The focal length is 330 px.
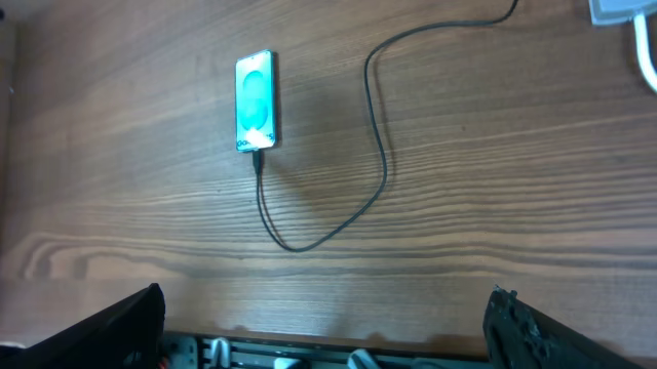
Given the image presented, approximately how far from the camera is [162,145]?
0.577 metres

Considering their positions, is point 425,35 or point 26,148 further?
point 26,148

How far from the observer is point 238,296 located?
1.563ft

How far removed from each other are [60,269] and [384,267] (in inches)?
26.25

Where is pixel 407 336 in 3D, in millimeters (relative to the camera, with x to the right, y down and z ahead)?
(93, 174, 375)

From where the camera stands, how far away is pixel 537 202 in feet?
1.103

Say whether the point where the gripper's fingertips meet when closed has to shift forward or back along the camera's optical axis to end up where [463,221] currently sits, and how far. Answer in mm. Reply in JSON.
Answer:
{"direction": "forward", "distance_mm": 268}

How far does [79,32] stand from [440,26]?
780 millimetres

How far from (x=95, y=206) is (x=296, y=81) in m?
0.473

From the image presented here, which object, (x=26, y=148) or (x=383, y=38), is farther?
(x=26, y=148)

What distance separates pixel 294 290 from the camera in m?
0.440

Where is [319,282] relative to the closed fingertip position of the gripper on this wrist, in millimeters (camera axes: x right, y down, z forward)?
(-7, 92, 332)

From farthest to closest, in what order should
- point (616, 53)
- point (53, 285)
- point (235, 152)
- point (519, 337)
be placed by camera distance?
point (53, 285)
point (235, 152)
point (616, 53)
point (519, 337)

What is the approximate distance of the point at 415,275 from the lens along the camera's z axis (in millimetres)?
379

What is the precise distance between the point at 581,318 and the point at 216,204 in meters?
0.466

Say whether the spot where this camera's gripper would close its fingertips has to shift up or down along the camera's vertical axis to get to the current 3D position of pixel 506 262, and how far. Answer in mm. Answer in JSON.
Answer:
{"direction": "down", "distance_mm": 47}

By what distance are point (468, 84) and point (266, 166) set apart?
11.12 inches

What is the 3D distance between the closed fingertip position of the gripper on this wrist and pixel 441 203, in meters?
0.309

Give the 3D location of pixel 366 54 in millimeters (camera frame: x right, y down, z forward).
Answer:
(55, -168, 433)

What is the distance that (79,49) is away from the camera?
2.388 feet

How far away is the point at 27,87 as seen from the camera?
0.807 meters

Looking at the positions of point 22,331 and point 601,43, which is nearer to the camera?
point 601,43

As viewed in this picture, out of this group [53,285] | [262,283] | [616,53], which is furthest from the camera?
[53,285]

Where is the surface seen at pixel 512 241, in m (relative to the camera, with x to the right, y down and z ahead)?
(0.194, 0.060, 0.342)

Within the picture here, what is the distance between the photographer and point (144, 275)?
0.561 metres

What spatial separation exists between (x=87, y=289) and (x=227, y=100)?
45.2 cm

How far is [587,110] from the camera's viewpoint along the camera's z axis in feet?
1.070
